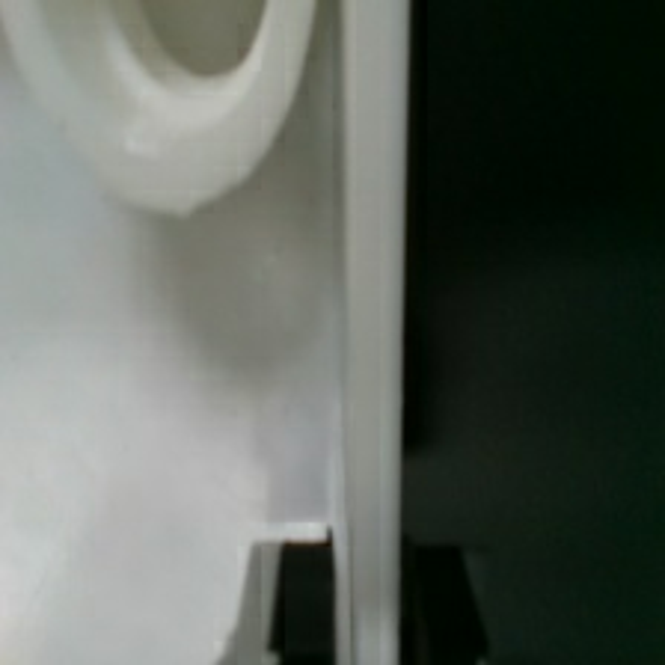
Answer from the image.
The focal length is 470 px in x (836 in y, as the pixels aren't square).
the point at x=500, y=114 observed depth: 8.4cm
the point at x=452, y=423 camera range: 9.8cm
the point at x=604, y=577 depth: 10.8cm
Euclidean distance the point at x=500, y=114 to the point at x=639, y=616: 7.8cm
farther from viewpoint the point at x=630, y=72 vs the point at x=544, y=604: the point at x=544, y=604
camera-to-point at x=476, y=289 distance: 9.1cm
